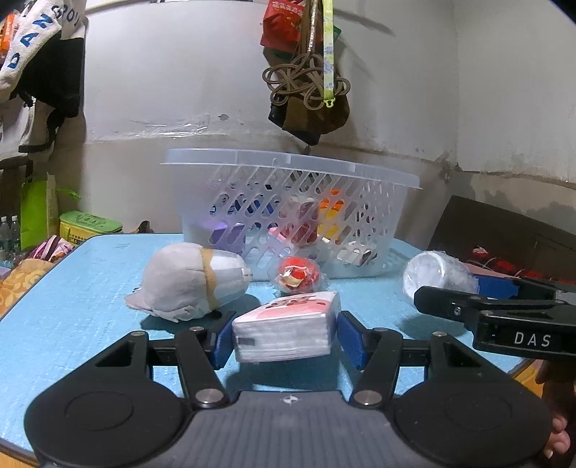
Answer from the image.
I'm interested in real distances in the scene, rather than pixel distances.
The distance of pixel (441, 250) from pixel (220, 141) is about 1.142 meters.
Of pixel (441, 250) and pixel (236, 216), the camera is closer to pixel (236, 216).
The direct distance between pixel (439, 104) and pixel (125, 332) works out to 1.535 meters.
